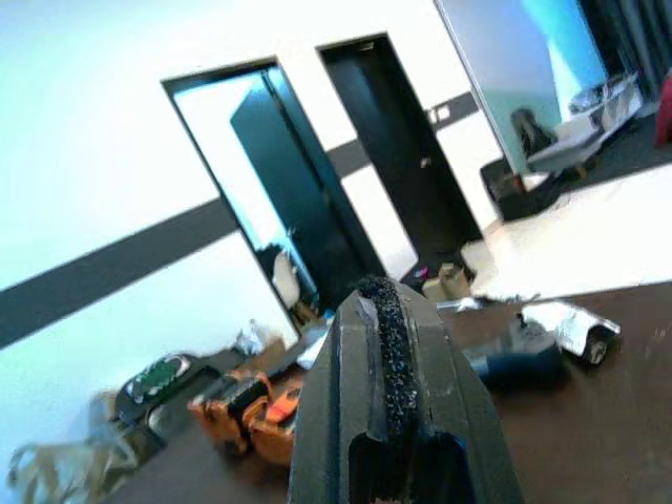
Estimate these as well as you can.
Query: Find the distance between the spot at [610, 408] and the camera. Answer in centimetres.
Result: Maybe 32.6 centimetres.
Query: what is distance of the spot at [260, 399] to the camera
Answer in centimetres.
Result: It's roughly 60.7 centimetres from the lens.
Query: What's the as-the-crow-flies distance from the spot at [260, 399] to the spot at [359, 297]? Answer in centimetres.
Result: Estimated: 56.3 centimetres.
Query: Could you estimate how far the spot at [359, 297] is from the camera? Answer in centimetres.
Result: Its depth is about 9.8 centimetres.
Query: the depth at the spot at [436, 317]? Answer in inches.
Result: 3.6 inches from the camera.
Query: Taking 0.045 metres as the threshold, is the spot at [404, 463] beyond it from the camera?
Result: Yes.
